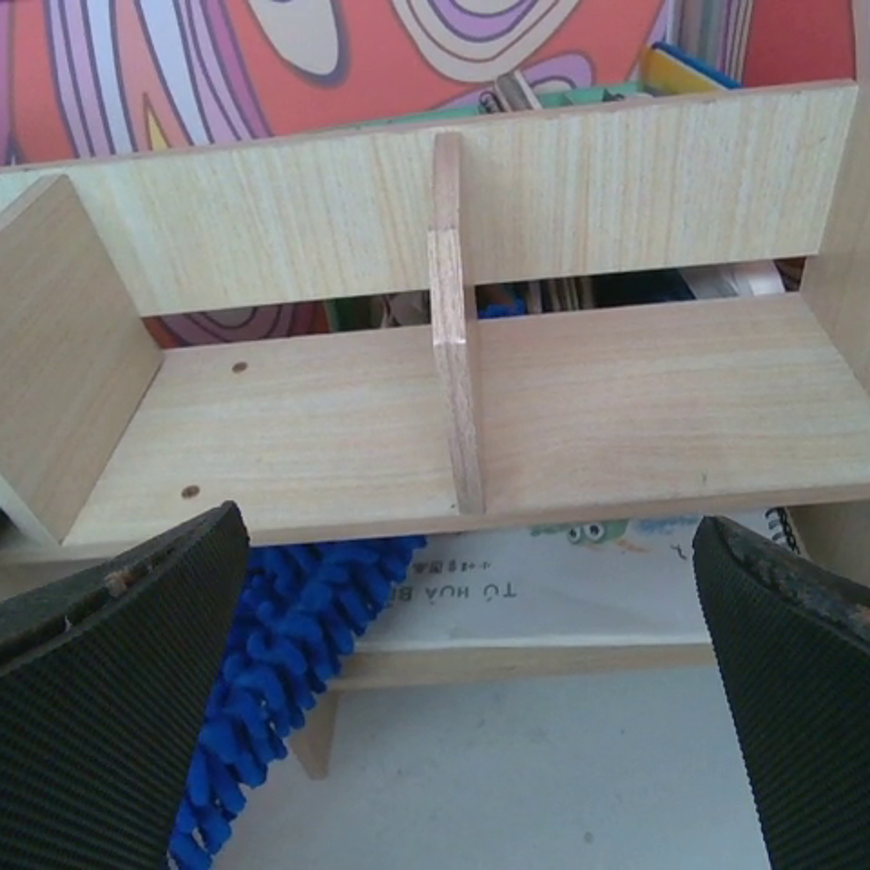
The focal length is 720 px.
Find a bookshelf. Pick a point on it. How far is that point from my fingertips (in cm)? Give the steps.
Where the fingertips would meet: pixel (468, 526), depth ≈ 14.9 cm
Bookshelf: pixel (827, 399), depth ≈ 33.1 cm
Forward = object depth − fingertip depth = 33.1 − 14.9 = 18.2 cm
Right of the fingertips ≈ 16.4 cm
Down from the fingertips ≈ -3.7 cm
Distance = √(forward² + right² + down²) = √(18.2² + 16.4² + (-3.7)²) = 24.8 cm
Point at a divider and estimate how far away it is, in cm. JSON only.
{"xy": [452, 298], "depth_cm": 24.6}
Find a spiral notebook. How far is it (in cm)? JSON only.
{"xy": [589, 584], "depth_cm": 40.1}
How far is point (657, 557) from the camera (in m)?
0.408
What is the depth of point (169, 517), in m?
0.317
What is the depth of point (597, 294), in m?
0.538
